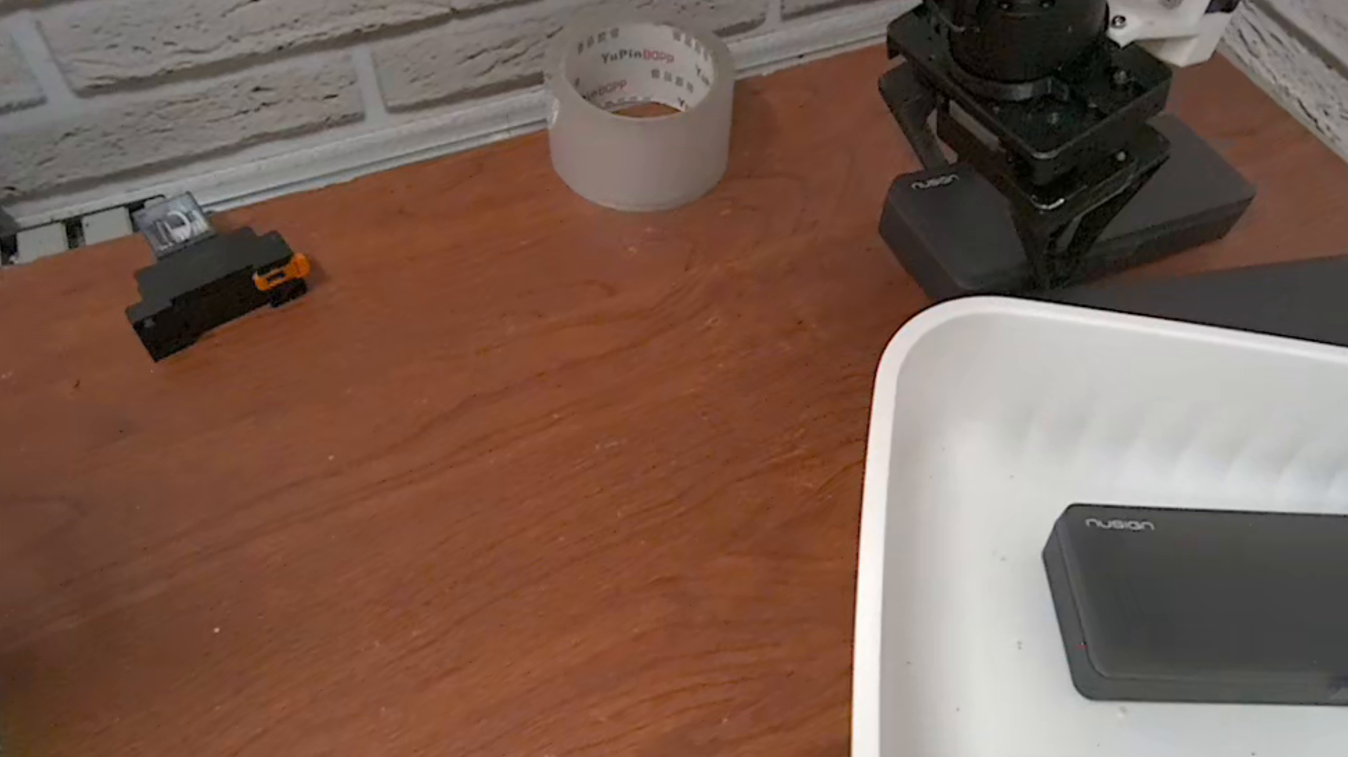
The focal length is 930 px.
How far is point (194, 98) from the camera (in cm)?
49.8
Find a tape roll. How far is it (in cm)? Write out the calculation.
Location: (642, 162)
Edge pixels: (640, 17), (640, 211)
Size in the image = 211 − 17 = 194 px
Physical size ≈ 10.5 cm
Depth = focal length × physical size / size in the image = 930 × 10.5 / 194 = 50.3 cm
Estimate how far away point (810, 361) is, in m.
0.435
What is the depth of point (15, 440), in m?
0.381
